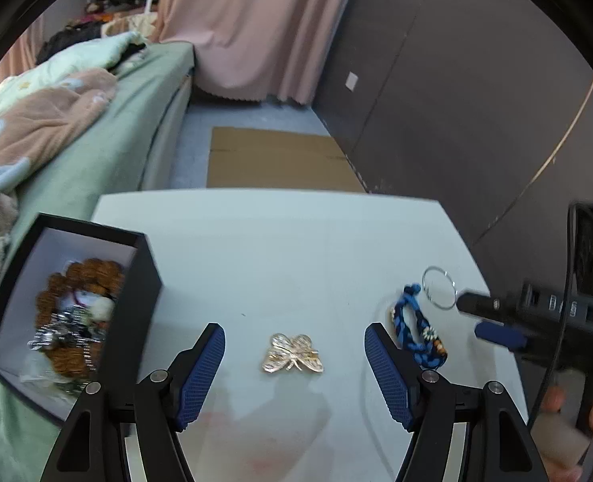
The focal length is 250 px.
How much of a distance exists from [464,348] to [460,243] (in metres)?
0.152

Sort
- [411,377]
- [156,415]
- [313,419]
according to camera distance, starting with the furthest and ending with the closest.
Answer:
[313,419]
[411,377]
[156,415]

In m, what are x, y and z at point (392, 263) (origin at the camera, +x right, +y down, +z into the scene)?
(0.096, 0.021, 0.232)

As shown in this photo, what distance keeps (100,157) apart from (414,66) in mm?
1007

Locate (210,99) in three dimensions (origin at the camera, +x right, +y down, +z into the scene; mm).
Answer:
(-550, -938, 1350)

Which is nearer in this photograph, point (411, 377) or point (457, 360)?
point (411, 377)

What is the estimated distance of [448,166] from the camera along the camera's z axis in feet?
2.111

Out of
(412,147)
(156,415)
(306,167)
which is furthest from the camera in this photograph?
(306,167)

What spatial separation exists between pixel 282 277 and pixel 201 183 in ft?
2.623

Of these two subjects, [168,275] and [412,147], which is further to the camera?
[412,147]

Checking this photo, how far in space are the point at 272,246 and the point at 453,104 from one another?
77.5 centimetres

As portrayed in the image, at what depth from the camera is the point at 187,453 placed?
9.6 cm

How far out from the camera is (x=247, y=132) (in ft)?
3.815

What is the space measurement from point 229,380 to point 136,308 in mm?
73

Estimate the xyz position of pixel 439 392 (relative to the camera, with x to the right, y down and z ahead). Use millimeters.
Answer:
(47, 48, 58)

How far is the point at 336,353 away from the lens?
0.164 meters

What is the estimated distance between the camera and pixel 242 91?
1.223 metres

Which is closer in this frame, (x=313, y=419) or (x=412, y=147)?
(x=313, y=419)

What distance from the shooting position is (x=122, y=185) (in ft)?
0.930

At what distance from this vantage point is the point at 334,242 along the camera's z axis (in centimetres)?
22.9

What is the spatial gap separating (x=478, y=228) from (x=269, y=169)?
811 mm

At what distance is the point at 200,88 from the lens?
3.787ft

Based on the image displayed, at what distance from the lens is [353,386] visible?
0.151 m
